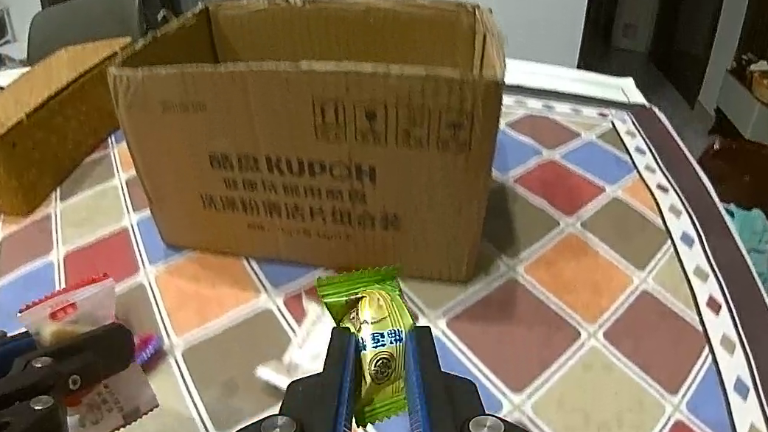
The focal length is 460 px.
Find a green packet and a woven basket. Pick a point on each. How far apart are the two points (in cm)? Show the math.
Green packet: at (362, 300), depth ≈ 12.2 cm
Woven basket: at (10, 150), depth ≈ 32.6 cm
Gap across the image ≈ 35.9 cm
Depth gap = 32.6 - 12.2 = 20.4 cm
Straight-line distance = sqrt(gap across the image^2 + depth gap^2) = sqrt(35.9^2 + 20.4^2) = 41.3 cm
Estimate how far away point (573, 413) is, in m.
0.225
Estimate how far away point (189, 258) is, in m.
0.322
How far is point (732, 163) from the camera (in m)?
0.557
